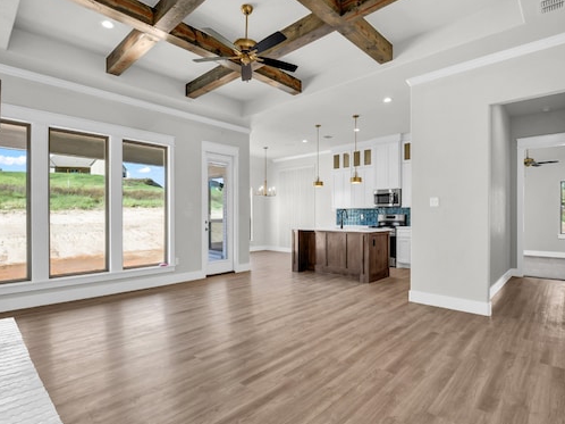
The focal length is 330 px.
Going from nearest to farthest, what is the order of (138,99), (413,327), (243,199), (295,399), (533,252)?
1. (295,399)
2. (413,327)
3. (138,99)
4. (243,199)
5. (533,252)

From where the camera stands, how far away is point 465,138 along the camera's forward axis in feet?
13.1

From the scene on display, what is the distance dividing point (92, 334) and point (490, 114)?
4964 millimetres

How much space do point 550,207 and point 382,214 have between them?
15.2 ft

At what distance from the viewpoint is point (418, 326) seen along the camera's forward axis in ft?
11.3

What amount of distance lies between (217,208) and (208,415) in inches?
195

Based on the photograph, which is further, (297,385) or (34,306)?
(34,306)

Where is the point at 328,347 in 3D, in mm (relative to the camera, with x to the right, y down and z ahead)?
(403, 1178, 2895)

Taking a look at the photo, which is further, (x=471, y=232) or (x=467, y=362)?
(x=471, y=232)

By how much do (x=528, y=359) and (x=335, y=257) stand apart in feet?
12.2

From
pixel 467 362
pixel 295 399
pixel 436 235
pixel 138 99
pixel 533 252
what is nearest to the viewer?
pixel 295 399

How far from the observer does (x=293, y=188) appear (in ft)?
34.4

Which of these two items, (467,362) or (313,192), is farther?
(313,192)

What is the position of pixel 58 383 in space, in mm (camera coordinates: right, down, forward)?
(-1563, 1197, 2330)

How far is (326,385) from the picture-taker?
2261 millimetres

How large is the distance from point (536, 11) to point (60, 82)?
546cm

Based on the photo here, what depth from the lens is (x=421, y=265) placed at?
4.35 metres

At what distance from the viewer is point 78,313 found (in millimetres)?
4003

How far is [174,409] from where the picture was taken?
2009 millimetres

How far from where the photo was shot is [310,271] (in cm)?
683

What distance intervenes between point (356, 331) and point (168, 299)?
267cm

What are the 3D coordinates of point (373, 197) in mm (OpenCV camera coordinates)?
(2243, -362, 8133)

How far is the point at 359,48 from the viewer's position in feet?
13.0
